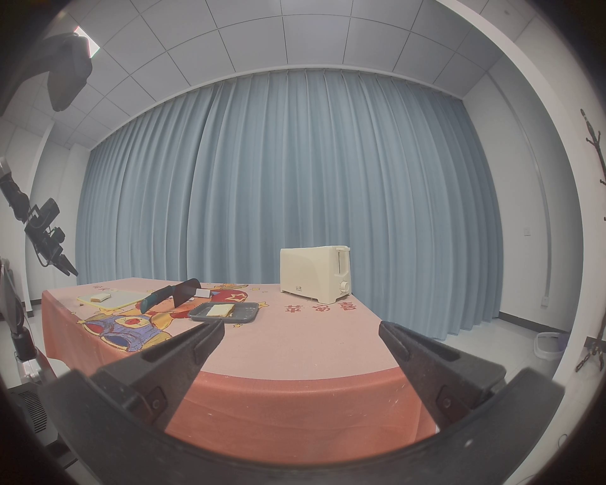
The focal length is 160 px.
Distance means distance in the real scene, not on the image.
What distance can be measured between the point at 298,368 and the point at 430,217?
4.976ft

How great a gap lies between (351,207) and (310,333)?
1098 millimetres

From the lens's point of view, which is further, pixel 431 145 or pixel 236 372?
pixel 431 145

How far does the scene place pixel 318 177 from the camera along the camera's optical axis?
1231mm

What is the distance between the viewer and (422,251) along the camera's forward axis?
3.841ft

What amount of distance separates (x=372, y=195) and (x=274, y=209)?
76.9cm

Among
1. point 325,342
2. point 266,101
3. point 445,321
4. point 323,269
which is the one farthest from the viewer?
point 266,101

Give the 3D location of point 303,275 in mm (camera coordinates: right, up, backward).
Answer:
(3, -101, -499)

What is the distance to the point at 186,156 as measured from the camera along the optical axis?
1.27 m

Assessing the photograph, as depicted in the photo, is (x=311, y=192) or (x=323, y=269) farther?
(x=311, y=192)

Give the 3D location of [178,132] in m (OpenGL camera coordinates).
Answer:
(-1.352, 1.204, -1.320)

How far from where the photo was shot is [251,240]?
1.21 meters

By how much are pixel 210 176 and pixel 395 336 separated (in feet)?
5.29

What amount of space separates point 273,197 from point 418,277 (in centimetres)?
132.8

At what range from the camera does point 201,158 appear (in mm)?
1244

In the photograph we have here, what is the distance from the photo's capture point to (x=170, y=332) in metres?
0.24

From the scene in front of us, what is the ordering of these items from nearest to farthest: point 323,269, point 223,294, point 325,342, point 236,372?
point 236,372, point 325,342, point 323,269, point 223,294

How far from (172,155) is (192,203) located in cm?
70.2

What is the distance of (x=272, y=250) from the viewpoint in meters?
1.20

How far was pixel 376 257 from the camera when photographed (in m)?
1.20

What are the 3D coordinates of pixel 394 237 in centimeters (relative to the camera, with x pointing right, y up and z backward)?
(71.3, 3.8, -118.2)

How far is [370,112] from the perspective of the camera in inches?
48.88

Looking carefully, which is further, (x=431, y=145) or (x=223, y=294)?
(x=431, y=145)
